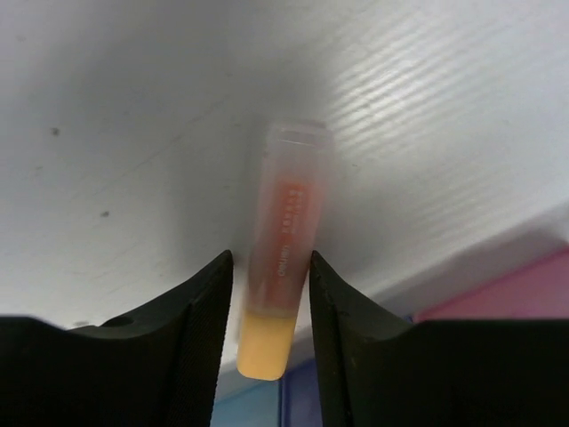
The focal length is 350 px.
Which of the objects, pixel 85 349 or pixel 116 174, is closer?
pixel 85 349

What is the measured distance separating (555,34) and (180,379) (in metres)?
0.14

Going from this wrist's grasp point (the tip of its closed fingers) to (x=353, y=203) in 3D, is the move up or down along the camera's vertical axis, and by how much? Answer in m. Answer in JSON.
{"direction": "up", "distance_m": 0.023}

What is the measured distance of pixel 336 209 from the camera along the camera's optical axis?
13.8 centimetres

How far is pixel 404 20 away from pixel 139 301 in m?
0.15

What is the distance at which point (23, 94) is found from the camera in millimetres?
118

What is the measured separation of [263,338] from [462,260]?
93mm

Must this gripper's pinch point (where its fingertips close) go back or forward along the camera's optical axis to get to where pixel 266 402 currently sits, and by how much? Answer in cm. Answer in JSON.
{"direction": "forward", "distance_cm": 2.8}

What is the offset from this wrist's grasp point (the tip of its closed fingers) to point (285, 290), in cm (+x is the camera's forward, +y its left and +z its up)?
(-0.5, -0.7, -1.3)

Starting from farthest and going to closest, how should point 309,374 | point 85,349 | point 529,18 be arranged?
point 309,374
point 529,18
point 85,349

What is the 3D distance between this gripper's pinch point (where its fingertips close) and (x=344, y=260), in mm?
32

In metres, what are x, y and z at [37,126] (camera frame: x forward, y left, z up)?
(0.123, 0.088, 0.033)

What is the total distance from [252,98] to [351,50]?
36 mm

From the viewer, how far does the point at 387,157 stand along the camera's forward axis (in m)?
0.13

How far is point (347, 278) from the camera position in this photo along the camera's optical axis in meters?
0.15

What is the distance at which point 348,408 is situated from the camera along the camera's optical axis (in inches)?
2.68

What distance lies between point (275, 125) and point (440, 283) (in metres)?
0.10

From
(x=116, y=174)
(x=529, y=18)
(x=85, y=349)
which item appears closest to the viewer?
(x=85, y=349)

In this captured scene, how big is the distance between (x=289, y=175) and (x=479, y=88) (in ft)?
0.23

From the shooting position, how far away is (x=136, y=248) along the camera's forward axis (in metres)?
0.15

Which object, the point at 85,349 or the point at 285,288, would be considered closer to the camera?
the point at 85,349

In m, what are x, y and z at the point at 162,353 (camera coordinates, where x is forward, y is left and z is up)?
(0.064, 0.023, -0.025)

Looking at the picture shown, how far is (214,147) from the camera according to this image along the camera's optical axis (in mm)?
126

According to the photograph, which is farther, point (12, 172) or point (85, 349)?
point (12, 172)

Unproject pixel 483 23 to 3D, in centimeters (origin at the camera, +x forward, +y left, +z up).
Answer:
(10.6, -6.1, 6.0)

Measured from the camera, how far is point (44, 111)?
4.75 inches

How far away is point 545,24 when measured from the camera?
0.11 meters
